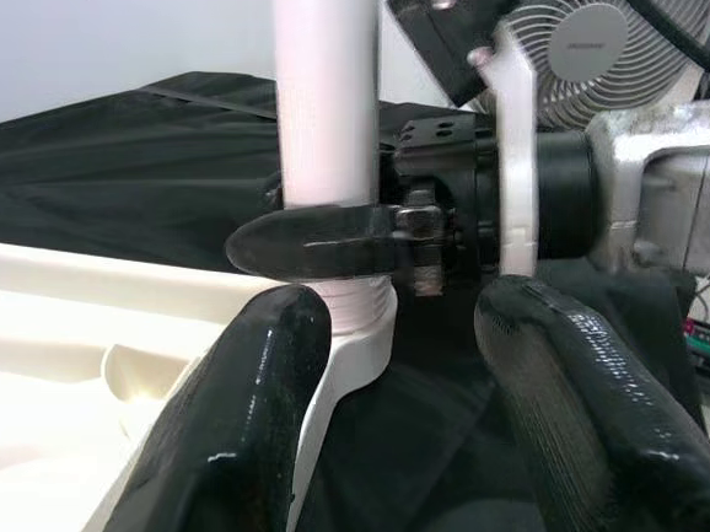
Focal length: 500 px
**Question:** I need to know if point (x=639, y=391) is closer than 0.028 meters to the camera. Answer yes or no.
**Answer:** No.

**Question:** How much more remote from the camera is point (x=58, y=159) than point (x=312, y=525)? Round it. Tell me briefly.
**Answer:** Subtracting the depth of point (x=312, y=525) from that of point (x=58, y=159) gives 0.26 meters.

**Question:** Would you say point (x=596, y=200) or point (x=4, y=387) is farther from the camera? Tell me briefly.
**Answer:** In this photo, of point (x=596, y=200) and point (x=4, y=387), the more distant one is point (x=4, y=387).

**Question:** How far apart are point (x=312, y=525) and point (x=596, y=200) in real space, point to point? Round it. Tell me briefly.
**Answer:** A straight line from point (x=312, y=525) to point (x=596, y=200) would be 0.16 meters long.

